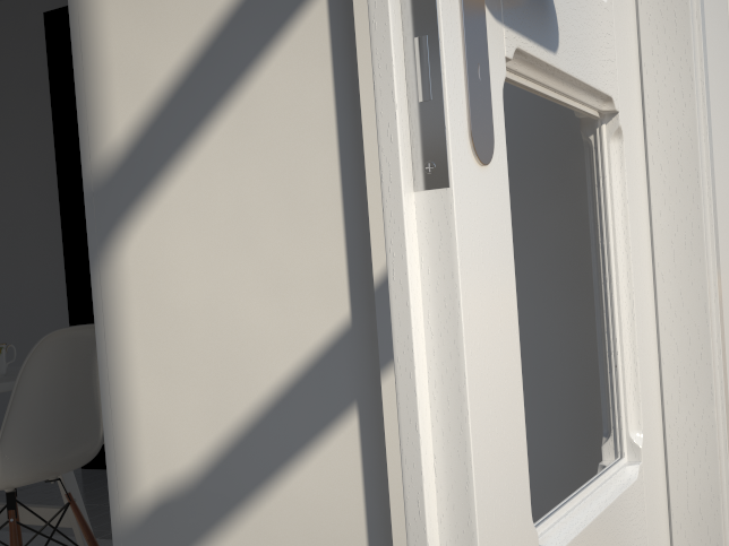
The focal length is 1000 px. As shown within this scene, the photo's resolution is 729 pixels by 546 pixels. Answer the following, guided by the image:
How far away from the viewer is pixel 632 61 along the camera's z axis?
41.0 inches

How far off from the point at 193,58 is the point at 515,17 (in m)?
0.84

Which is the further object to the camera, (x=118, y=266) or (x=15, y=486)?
(x=15, y=486)

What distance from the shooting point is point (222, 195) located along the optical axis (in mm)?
1437

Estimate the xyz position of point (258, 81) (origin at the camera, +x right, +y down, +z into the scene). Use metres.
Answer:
(-0.15, -0.27, 1.41)

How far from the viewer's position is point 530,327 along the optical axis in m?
1.20

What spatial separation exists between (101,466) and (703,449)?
14.4 feet

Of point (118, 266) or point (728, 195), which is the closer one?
point (728, 195)

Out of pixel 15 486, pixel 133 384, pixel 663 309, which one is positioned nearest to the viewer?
pixel 663 309

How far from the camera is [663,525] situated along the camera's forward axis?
1043mm

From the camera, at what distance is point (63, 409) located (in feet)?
8.01

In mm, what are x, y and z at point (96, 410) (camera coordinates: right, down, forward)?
(-702, 362, 2573)

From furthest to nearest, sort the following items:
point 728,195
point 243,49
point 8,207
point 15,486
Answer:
point 8,207, point 15,486, point 243,49, point 728,195

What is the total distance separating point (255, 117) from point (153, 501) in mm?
604

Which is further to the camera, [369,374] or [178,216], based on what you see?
[178,216]

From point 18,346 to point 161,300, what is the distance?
4373 mm

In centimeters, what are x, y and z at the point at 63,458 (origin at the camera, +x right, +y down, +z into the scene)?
(-76, 47, 246)

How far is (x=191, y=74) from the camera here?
1.46m

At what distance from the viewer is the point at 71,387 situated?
246cm

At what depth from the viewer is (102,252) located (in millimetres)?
1540

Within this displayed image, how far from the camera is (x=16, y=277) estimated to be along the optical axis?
5.51 meters

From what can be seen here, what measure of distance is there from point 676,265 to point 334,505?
576 millimetres

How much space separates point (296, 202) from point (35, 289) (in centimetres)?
443
